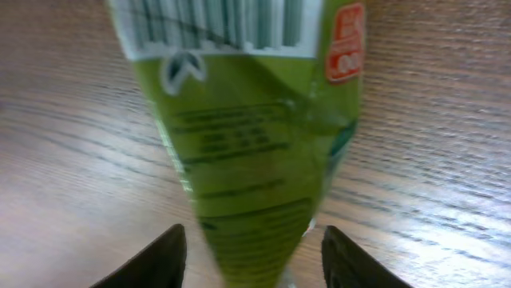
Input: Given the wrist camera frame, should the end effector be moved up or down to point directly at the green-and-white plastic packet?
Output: up
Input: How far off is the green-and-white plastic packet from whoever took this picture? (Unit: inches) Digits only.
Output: 3.4
